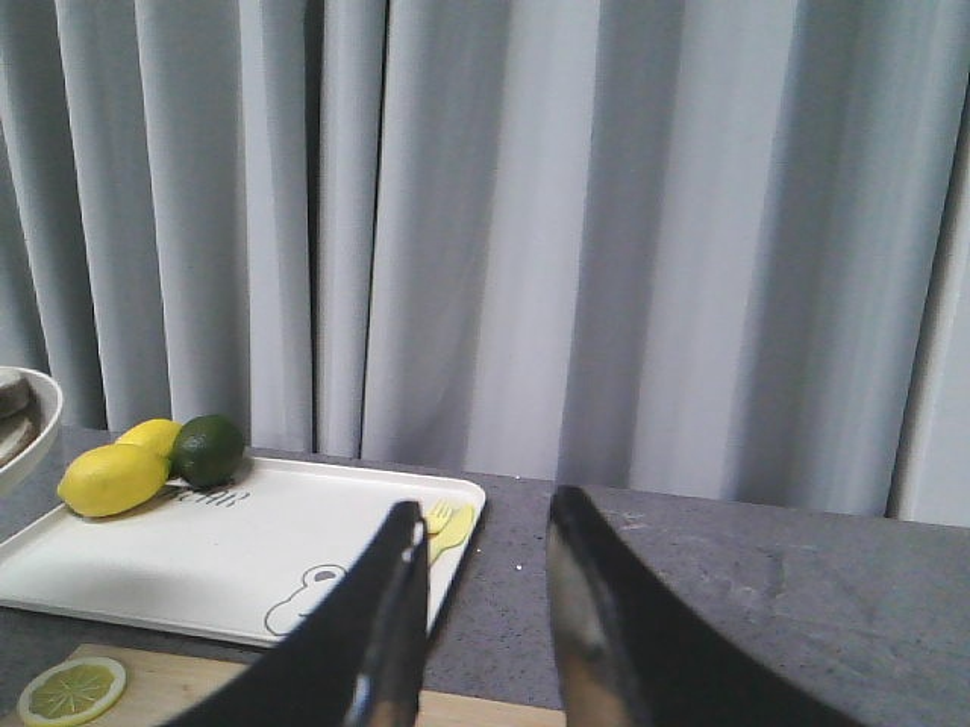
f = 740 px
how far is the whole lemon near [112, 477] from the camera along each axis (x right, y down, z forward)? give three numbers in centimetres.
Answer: (-32.3, 11.6, 66.1)
